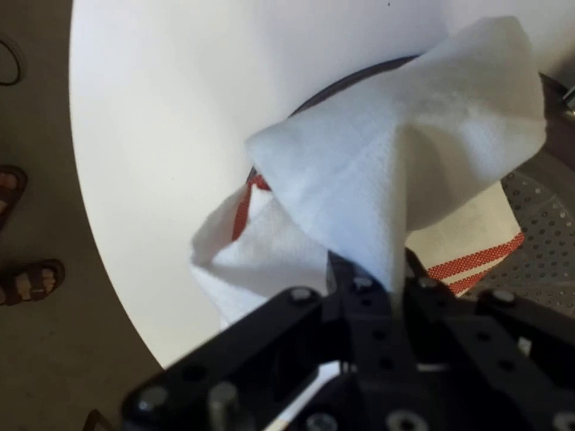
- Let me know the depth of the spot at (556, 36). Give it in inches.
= 12
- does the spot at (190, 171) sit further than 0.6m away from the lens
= No
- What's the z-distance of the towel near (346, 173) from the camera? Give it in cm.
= 14
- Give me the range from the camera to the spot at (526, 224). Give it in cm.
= 29
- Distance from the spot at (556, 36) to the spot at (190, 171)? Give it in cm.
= 29
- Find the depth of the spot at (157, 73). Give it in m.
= 0.34
